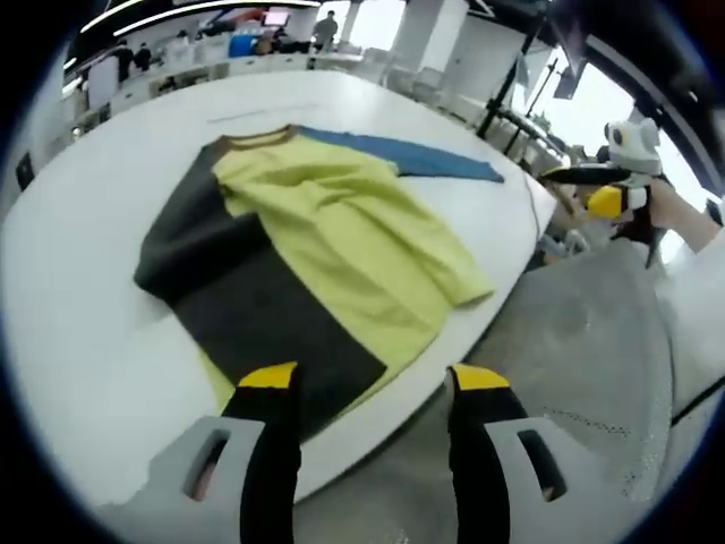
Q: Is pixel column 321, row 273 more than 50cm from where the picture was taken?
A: no
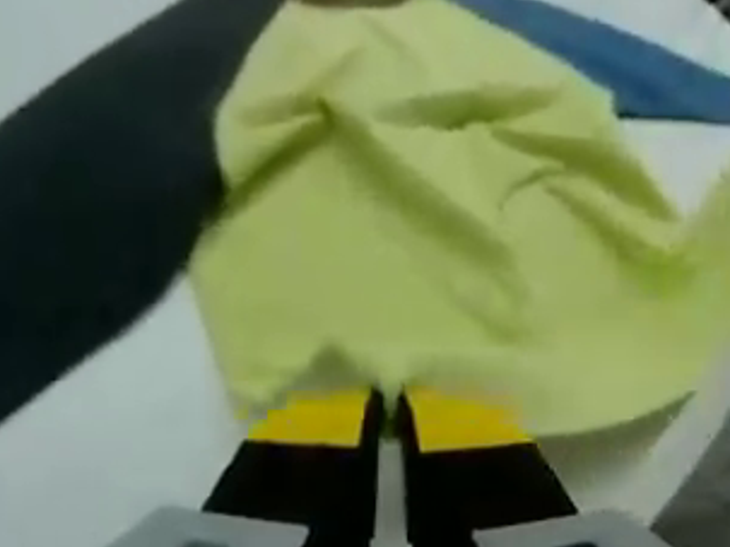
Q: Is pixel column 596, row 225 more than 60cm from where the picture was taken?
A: no
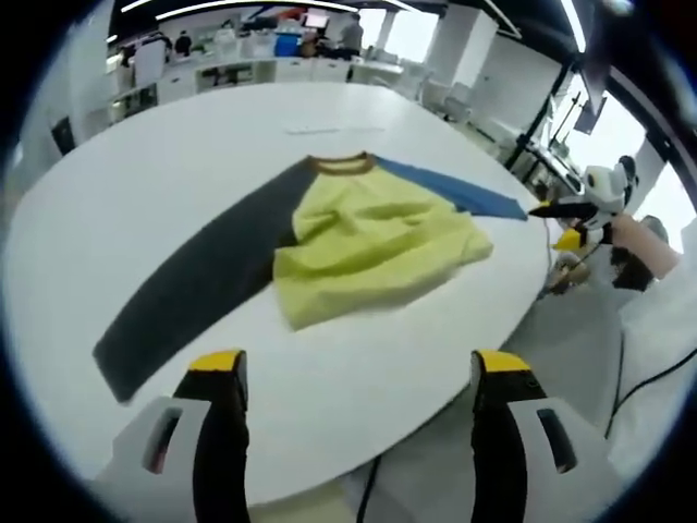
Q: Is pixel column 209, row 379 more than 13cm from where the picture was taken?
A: no
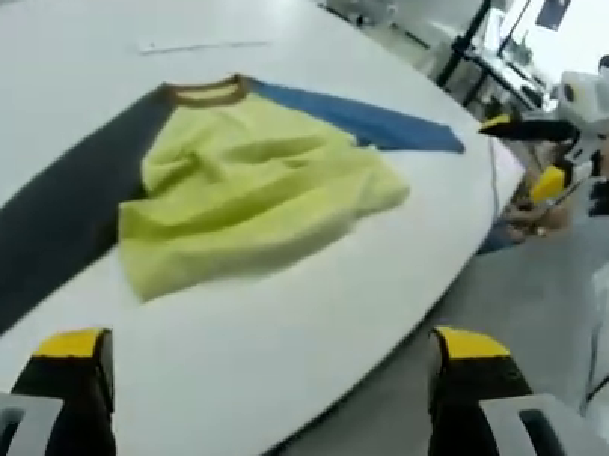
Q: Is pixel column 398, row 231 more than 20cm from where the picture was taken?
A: yes
